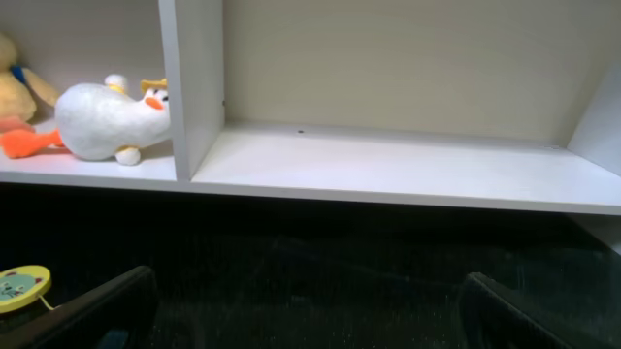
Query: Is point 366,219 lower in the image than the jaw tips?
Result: no
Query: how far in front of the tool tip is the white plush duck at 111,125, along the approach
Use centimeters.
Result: 22.5 centimeters
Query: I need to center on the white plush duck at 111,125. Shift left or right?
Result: left
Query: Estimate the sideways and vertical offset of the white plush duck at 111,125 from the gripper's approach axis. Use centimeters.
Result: left: 20.2 centimeters / down: 3.0 centimeters
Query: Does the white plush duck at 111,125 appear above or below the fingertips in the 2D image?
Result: above
